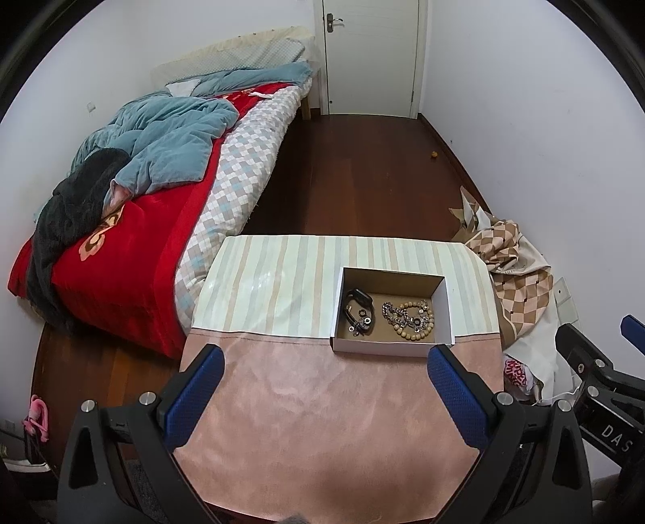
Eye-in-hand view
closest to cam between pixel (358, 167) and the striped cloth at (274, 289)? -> The striped cloth at (274, 289).
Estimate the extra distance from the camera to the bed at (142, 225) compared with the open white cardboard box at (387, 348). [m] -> 0.161m.
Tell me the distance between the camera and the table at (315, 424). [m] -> 0.323m.
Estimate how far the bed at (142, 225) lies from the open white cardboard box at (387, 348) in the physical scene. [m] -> 0.627m.
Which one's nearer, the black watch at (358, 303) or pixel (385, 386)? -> Pixel (385, 386).
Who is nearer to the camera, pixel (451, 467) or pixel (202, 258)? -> Pixel (451, 467).
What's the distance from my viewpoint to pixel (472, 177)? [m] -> 1.245m.
